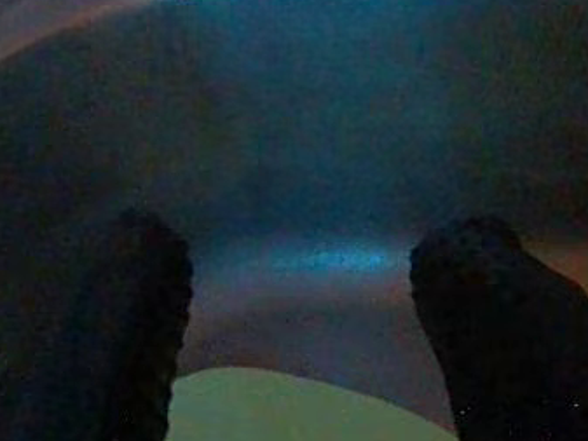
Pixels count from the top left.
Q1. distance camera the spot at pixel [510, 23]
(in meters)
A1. I'd say 0.272 m.

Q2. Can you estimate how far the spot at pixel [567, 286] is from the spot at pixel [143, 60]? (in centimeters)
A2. About 25.4 cm.

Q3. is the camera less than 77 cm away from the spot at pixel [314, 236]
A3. yes

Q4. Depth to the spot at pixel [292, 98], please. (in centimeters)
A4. Somewhere near 30.9 cm.

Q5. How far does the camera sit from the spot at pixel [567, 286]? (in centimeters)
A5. Depth: 7.9 cm.

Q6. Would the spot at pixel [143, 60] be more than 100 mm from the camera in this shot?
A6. yes

